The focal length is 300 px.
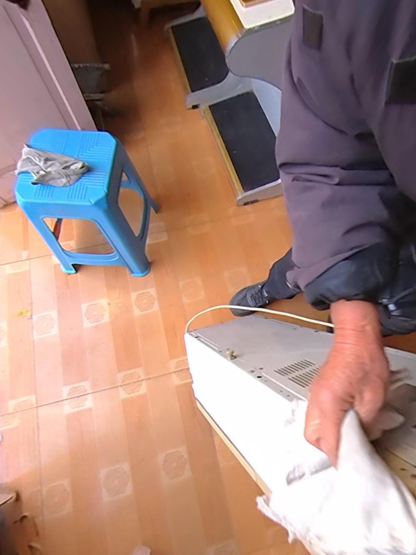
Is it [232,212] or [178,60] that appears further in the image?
[178,60]

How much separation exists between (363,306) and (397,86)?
21.9 centimetres

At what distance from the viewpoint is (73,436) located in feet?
3.47

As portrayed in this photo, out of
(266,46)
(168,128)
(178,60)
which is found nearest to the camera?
(266,46)

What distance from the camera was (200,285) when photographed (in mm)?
1268

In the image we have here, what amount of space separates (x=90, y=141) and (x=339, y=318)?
89.3 cm

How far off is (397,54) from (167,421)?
1.15 meters

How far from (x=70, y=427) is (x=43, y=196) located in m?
0.80

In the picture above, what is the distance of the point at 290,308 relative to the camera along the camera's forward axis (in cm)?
114.6

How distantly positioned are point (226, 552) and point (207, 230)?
3.884 ft

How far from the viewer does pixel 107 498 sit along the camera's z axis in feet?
3.27

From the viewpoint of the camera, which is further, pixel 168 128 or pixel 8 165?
pixel 168 128

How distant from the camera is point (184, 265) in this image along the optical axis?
131.2 centimetres

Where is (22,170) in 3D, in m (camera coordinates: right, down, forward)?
(-0.531, -0.307, 0.850)

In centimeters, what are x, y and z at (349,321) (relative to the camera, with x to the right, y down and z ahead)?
(16.0, 5.0, 33.5)

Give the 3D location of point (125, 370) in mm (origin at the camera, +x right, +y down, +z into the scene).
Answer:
(-313, 355, 1133)

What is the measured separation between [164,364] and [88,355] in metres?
0.29

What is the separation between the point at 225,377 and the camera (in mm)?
732

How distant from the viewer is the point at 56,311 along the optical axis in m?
1.20

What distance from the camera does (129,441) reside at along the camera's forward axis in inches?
41.61

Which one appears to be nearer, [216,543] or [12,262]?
[216,543]

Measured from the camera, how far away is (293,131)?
337mm

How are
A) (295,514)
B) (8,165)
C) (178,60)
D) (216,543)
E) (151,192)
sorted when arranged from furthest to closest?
(178,60)
(151,192)
(8,165)
(216,543)
(295,514)
